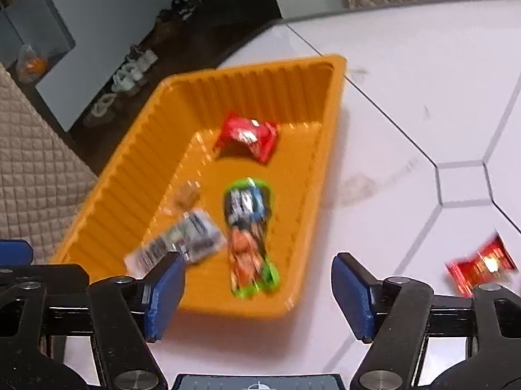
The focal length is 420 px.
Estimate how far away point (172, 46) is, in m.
2.707
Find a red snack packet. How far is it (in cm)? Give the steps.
Location: (260, 136)
Endpoints: (221, 129), (274, 145)
Span in the image = √((274 - 221)² + (145 - 129)²) = 55 px
Real span ≈ 5.9 cm
Distance = focal length × real span / span in the image = 420 × 5.9 / 55 = 45.1 cm
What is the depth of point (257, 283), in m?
0.309
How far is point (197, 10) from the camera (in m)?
3.055
